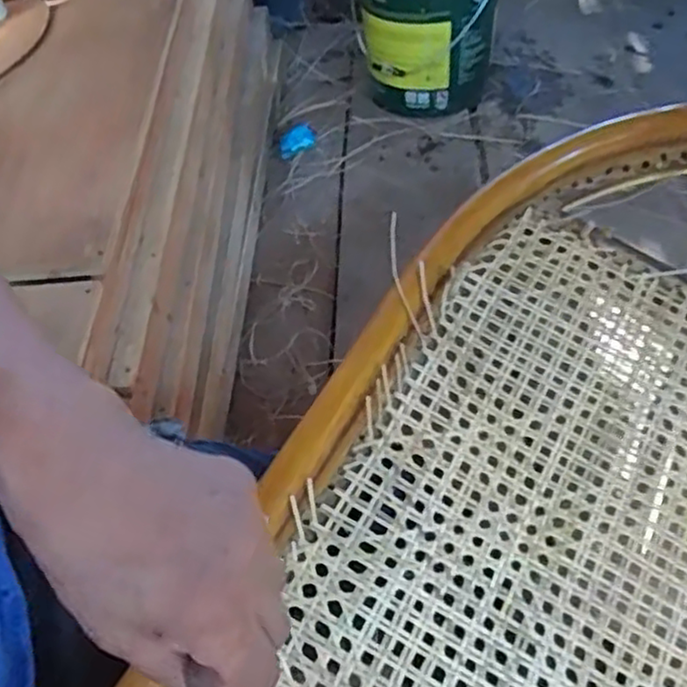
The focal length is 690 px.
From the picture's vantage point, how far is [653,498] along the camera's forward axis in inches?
16.87

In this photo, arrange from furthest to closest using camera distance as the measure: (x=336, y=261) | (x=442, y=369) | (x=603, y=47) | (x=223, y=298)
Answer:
(x=603, y=47), (x=336, y=261), (x=223, y=298), (x=442, y=369)

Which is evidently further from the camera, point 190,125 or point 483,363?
point 190,125

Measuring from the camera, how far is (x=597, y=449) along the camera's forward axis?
0.439 m

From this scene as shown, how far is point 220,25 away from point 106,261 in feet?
2.767

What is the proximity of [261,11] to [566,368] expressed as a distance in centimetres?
135.4

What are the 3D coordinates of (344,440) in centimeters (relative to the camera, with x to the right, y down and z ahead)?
(0.1, 6.0, 41.7)

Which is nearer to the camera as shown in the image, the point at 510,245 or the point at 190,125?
the point at 510,245

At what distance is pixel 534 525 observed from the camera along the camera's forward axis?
0.407 metres

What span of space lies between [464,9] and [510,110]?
23.5 cm

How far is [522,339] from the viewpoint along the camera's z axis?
1.565ft

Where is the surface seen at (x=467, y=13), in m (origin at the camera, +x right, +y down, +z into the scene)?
(0.227, -0.598, 1.327)

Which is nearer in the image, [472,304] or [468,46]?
[472,304]

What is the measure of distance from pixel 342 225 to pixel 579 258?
0.792 meters

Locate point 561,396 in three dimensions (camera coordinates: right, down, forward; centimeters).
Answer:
(14.5, 3.6, 45.7)

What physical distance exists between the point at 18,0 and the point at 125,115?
44.0 centimetres

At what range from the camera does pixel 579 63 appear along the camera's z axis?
1.573 metres

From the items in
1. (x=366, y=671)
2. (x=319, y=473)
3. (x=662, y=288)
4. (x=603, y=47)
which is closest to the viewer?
(x=366, y=671)

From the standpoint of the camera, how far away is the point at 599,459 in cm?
43.6

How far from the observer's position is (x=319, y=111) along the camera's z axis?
1562mm

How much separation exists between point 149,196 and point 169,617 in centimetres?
74.1

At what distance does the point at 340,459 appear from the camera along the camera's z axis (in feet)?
1.344

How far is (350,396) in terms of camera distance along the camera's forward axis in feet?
1.425
